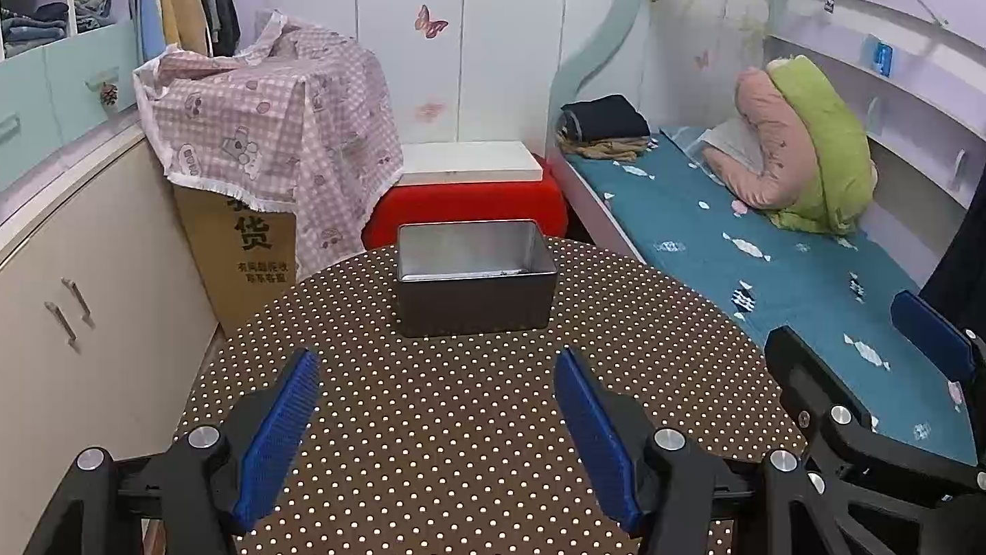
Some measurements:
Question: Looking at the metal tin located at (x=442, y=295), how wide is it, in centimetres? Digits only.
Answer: 14.3

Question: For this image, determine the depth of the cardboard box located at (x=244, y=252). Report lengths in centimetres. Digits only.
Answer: 111.2

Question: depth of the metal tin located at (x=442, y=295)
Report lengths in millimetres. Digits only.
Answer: 373

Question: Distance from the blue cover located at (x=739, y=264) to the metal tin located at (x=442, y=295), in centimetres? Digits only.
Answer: 100.9

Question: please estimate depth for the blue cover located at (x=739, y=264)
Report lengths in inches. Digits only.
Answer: 37.6

